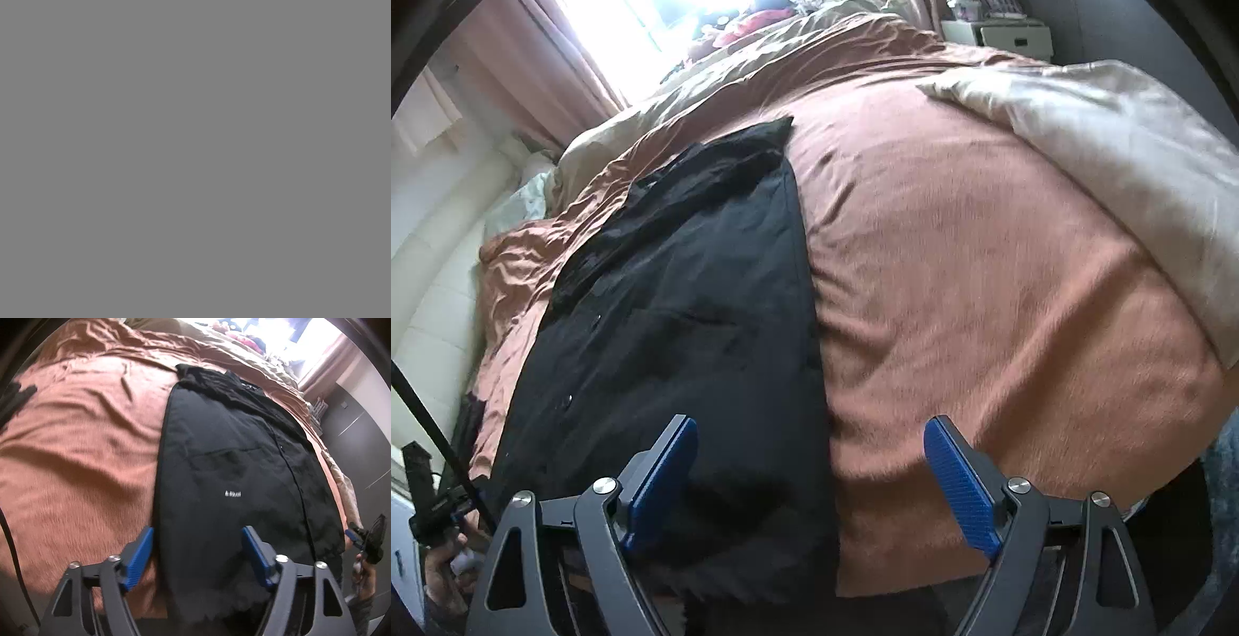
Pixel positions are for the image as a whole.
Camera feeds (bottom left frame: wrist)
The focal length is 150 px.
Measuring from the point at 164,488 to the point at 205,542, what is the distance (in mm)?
59

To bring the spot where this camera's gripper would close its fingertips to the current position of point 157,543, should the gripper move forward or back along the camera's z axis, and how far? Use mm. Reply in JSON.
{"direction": "back", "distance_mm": 21}

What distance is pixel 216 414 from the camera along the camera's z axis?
9.42 inches

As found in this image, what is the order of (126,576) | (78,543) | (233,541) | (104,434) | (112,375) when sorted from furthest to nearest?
(112,375) > (104,434) > (233,541) > (78,543) > (126,576)

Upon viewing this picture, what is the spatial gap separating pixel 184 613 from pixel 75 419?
0.812 feet

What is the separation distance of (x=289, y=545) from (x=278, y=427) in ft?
1.082

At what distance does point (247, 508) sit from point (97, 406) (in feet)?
0.798

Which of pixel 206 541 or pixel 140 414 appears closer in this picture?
pixel 206 541

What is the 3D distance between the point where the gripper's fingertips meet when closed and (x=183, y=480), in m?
0.044

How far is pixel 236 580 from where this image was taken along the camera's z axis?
0.108 metres

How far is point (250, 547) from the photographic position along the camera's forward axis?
0.307 ft

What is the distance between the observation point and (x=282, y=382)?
0.776 meters

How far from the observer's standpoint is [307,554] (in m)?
0.154

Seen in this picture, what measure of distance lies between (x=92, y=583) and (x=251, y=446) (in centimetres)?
25.5

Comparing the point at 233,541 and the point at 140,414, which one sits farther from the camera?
the point at 140,414

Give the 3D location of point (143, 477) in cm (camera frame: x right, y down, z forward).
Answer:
(-5.2, -0.9, 13.9)

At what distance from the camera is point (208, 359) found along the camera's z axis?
20.71 inches

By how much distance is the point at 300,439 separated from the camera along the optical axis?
38.1cm

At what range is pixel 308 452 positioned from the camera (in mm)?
372

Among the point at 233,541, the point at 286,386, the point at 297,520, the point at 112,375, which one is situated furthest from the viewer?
the point at 286,386

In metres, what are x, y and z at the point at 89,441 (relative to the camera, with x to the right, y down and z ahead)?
(-0.121, -0.052, 0.133)

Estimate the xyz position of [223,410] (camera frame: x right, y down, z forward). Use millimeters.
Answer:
(54, -151, 264)

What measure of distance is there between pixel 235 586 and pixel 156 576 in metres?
0.066

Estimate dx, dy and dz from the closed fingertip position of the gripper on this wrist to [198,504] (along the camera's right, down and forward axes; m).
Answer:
(0.002, -0.019, 0.003)

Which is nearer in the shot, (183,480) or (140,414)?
(183,480)

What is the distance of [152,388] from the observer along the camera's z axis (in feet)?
0.786

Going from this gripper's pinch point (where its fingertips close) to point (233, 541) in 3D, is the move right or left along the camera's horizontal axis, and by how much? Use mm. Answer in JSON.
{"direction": "right", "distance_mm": 34}
